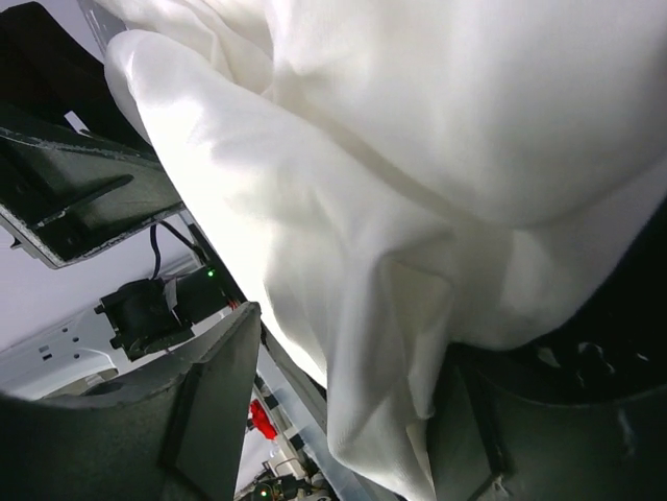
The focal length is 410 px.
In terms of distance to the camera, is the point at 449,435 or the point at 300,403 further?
the point at 300,403

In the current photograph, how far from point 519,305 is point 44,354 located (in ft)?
1.652

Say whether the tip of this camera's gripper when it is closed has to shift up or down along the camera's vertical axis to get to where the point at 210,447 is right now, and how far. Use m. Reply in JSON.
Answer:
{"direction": "down", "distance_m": 0.024}

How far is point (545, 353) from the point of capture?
0.099 metres

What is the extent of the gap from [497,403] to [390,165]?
53 mm

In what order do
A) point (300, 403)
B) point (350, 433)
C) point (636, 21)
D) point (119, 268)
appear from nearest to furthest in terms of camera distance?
point (636, 21), point (350, 433), point (300, 403), point (119, 268)

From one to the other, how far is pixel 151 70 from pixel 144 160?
64 millimetres

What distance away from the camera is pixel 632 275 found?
7.1 centimetres

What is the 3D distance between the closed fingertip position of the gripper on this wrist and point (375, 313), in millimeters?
62

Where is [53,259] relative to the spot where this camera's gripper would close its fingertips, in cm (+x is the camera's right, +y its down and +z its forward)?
(-13.2, -1.7, 4.1)

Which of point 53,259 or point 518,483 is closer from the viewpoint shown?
point 518,483

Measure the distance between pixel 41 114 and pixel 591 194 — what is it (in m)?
0.244

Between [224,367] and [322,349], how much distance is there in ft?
0.102

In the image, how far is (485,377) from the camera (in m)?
0.078

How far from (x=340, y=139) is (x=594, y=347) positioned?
73 mm

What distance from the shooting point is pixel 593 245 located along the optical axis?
0.073 m

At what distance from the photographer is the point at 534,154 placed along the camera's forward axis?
70mm

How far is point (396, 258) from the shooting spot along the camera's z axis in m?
0.085

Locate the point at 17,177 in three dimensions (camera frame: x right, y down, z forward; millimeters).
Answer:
(-141, -34, 178)

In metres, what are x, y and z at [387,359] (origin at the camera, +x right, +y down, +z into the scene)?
(0.011, 0.024, 0.094)

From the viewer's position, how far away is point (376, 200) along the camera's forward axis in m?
0.088

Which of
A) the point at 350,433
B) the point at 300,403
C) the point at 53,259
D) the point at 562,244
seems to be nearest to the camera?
the point at 562,244

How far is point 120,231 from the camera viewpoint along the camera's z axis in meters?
0.196

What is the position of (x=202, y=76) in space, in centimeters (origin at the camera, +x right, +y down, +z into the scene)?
(-3.8, -5.0, 11.4)

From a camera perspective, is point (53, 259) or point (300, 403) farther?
point (300, 403)

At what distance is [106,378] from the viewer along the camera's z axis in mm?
465

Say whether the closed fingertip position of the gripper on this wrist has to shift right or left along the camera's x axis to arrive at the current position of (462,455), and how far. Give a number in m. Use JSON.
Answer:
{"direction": "right", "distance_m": 0.029}
